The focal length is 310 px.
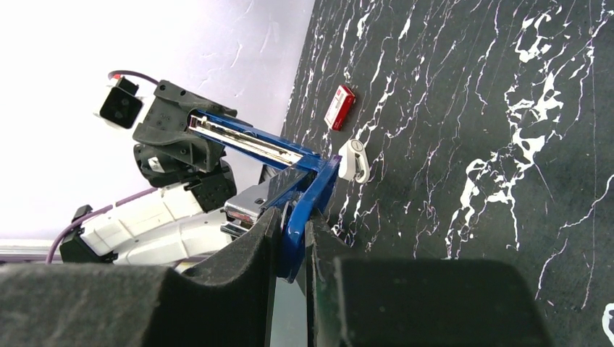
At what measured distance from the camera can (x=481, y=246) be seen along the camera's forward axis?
0.948 ft

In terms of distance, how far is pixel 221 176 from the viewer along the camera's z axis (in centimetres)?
47.7

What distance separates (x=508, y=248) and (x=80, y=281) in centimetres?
30.9

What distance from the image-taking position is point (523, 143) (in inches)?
10.51

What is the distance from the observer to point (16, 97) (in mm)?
640

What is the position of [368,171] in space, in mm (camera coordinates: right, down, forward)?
(88, -7, 457)

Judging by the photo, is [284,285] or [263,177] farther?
[263,177]

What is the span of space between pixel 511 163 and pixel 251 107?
0.660m

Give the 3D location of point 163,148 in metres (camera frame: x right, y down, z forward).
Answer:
(-0.171, -0.034, 0.373)

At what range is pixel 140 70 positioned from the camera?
0.704 meters

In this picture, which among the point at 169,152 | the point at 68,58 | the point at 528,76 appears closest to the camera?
the point at 528,76

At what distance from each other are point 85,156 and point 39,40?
24.8cm

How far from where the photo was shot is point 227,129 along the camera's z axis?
0.959ft

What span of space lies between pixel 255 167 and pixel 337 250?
0.822 metres

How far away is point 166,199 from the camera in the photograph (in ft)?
1.562

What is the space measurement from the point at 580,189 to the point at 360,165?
26.8 cm

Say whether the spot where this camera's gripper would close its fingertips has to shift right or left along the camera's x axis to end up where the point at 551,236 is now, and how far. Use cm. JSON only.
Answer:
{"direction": "right", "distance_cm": 19.5}

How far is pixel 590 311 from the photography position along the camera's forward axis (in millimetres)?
212

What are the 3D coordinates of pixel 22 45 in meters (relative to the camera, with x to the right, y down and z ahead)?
(-0.563, -0.261, 0.616)

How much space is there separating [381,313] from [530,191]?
0.287m

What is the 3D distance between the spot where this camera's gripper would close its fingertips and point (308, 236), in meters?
0.045

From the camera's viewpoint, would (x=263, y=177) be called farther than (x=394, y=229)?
Yes

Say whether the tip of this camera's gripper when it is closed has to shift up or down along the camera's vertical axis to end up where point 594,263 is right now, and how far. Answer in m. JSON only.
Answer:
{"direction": "down", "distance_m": 0.042}

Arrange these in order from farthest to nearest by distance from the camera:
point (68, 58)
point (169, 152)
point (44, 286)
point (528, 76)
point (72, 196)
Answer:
point (72, 196)
point (68, 58)
point (169, 152)
point (528, 76)
point (44, 286)

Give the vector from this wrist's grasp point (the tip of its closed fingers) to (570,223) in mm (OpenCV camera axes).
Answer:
(202, 17, 80)

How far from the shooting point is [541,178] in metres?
0.251

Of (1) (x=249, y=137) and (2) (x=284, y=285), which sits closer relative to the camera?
(1) (x=249, y=137)
